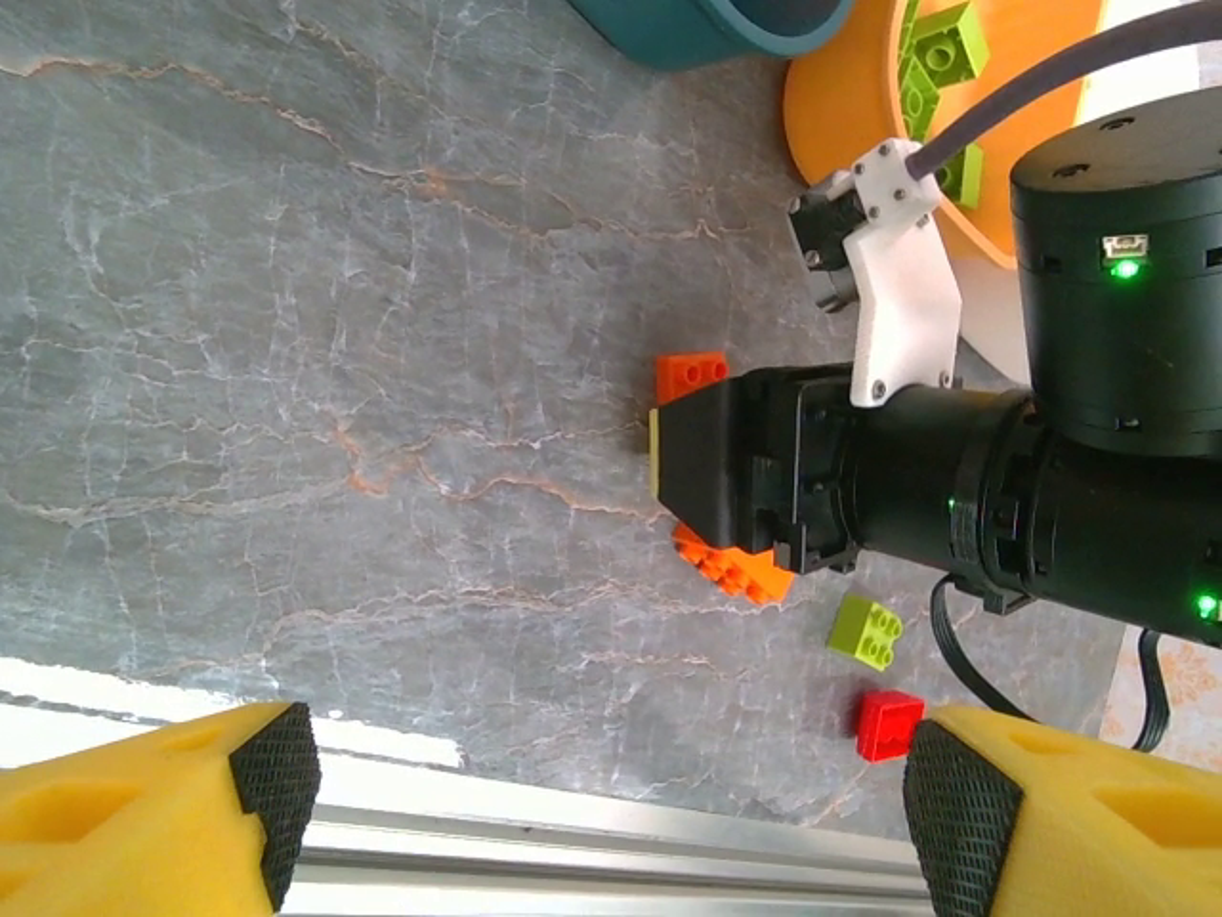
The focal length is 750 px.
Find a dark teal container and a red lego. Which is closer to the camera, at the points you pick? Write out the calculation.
Dark teal container: pixel (659, 33), depth ~ 25.7 cm
Red lego: pixel (888, 717), depth ~ 42.0 cm
Compare the depths: 25.7 < 42.0
Answer: dark teal container
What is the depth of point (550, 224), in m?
0.275
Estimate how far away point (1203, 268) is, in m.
0.135
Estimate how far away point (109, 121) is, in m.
0.191
